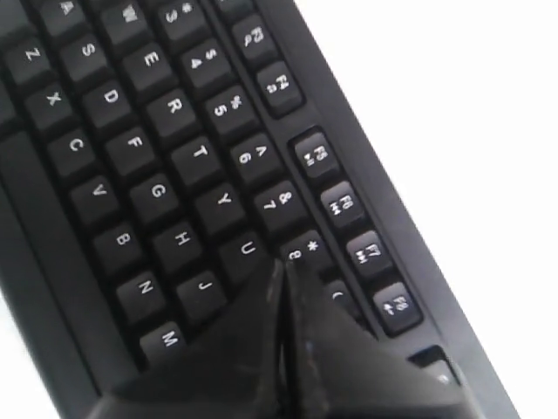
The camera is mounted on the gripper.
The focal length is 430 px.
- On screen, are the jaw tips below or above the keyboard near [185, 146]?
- below
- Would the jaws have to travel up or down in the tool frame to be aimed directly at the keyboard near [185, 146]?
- up
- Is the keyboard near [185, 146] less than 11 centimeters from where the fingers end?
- yes
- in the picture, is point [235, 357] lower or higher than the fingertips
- lower
